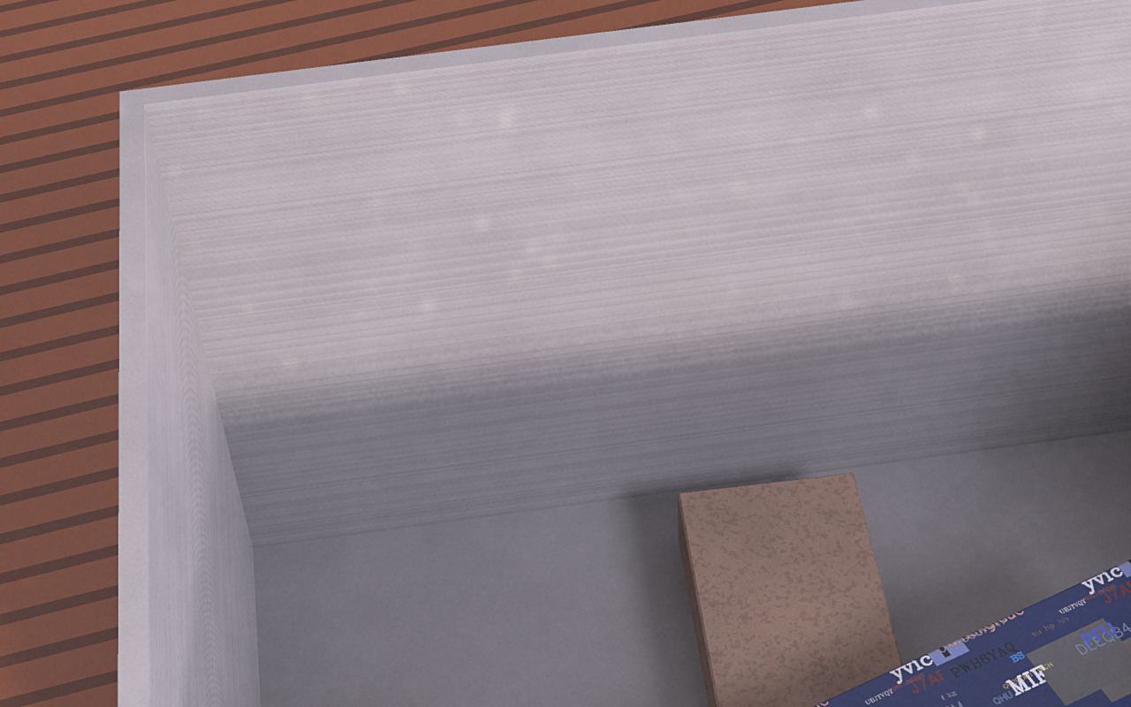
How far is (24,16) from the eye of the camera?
1058 millimetres

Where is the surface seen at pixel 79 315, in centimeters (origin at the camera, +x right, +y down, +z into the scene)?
(-19.9, -1.6, 92.3)

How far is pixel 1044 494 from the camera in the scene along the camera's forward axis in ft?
2.729

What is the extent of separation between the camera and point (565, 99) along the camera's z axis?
0.693 metres

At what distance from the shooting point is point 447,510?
0.831 m

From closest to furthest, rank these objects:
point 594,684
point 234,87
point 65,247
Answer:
point 234,87 → point 594,684 → point 65,247

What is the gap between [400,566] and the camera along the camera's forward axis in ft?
2.702

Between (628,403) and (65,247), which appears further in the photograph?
(65,247)

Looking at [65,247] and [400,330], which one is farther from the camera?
[65,247]

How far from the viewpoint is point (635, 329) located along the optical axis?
0.773m

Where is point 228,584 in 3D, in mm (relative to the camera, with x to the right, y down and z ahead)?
(-110, 75, 732)

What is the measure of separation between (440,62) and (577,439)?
183 millimetres

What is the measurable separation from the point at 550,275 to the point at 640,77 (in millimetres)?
87

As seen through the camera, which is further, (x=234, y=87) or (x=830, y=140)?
(x=830, y=140)

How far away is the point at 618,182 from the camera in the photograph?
0.722 metres

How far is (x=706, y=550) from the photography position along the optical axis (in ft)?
2.580

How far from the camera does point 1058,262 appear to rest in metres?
0.777

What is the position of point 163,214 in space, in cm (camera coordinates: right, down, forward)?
(-12.2, -4.2, 68.4)

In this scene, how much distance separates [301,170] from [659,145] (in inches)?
4.45

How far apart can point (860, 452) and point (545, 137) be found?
0.206m

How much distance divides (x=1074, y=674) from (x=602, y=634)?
0.178 m

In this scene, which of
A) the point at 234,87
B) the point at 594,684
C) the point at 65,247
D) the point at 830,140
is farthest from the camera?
the point at 65,247

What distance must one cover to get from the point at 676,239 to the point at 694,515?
109 mm
